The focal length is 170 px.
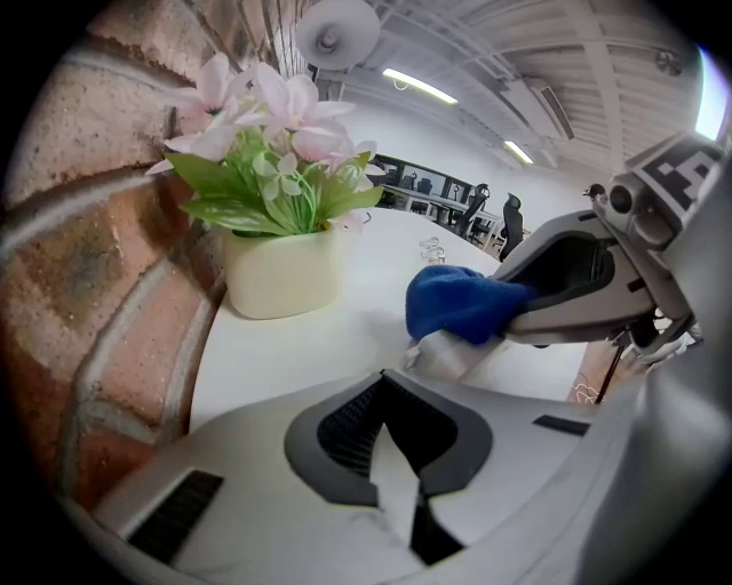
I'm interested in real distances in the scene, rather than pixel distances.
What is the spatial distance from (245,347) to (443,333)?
155 mm

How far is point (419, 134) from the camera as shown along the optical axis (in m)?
2.932

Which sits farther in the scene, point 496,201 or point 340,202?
point 496,201

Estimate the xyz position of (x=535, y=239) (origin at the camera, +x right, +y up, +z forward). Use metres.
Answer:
(0.126, 0.037, 0.108)

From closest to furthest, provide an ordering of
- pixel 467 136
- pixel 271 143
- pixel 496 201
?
pixel 271 143
pixel 467 136
pixel 496 201

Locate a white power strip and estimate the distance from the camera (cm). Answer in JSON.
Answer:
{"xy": [452, 353], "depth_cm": 9.3}

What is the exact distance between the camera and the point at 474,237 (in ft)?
10.120

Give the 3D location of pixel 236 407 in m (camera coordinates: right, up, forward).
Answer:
(-0.103, -0.088, 0.087)

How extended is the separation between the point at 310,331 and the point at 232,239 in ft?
0.335

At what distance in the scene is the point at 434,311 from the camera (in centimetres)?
11.9

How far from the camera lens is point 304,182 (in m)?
0.105

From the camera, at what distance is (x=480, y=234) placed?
308.3 centimetres

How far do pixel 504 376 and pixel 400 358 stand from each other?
111mm

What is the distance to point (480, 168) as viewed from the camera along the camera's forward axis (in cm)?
352.4

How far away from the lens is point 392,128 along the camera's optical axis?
2.789m

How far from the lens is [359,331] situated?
16.1 centimetres

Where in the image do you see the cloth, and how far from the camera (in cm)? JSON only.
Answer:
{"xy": [463, 303], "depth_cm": 10.5}

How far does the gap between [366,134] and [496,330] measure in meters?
4.059
